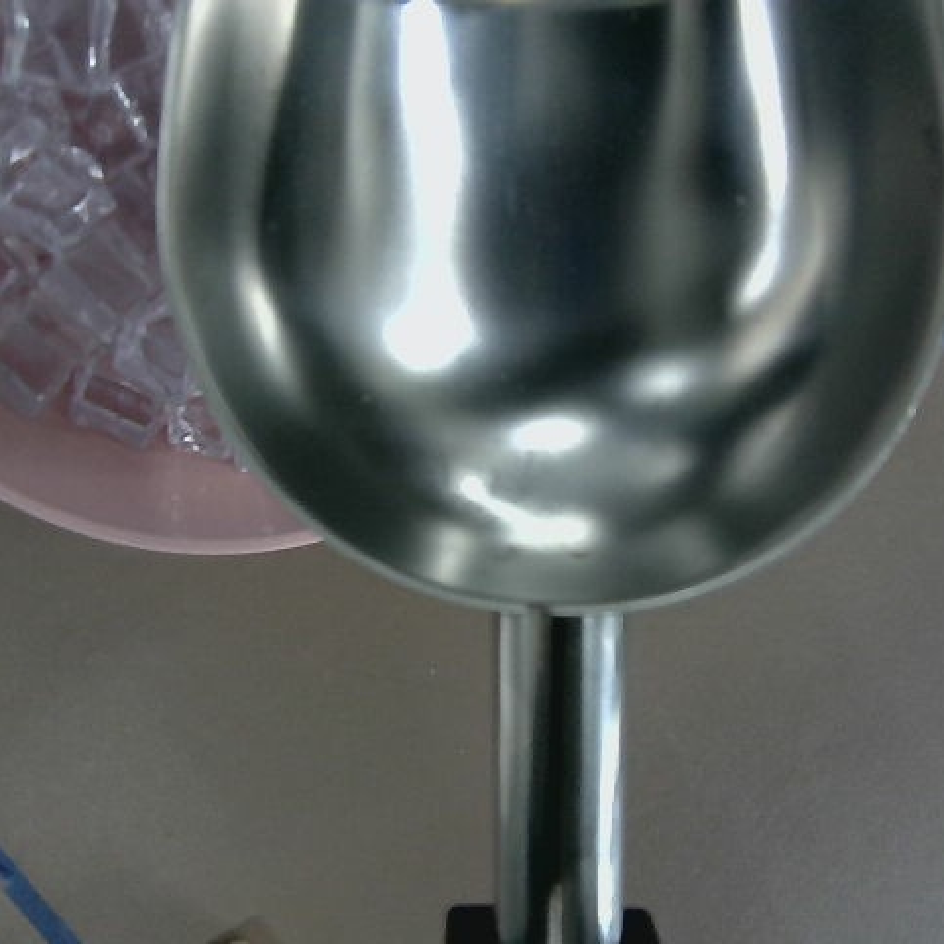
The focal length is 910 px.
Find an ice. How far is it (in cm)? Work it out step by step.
Pixel: (44, 195)
Edges: (1, 227), (78, 150)
Span in the image = sqrt((78 - 1)**2 + (227 - 150)**2) = 109 px
Physical span ~ 2.8 cm
Depth = focal length * physical span / span in the image = 910 * 2.8 / 109 = 23.4 cm
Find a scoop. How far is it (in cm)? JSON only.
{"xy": [559, 294], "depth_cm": 12.5}
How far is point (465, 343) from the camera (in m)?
0.125
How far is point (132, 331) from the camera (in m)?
0.243
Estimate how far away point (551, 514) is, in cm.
12.3
